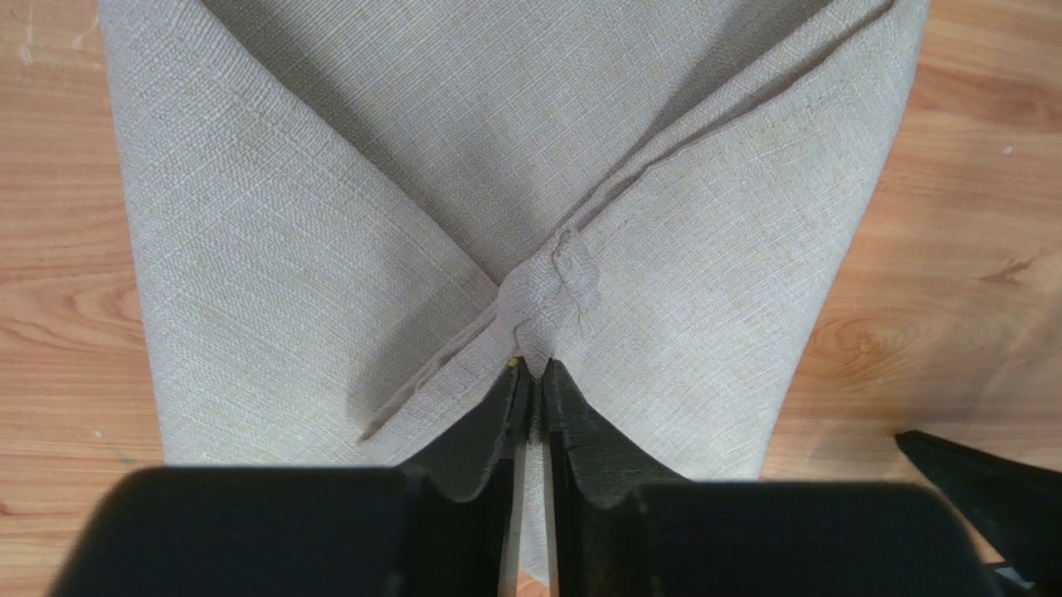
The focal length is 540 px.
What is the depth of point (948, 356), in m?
0.244
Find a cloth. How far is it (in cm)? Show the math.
Position in the image: (455, 183)
Edges: (133, 239), (850, 239)
Size in pixels = 850 - 133 = 717 px
True size ~ 21.4 cm
Depth = focal length * true size / size in pixels = 540 * 21.4 / 717 = 16.1 cm
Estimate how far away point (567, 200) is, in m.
0.167
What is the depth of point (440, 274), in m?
0.165
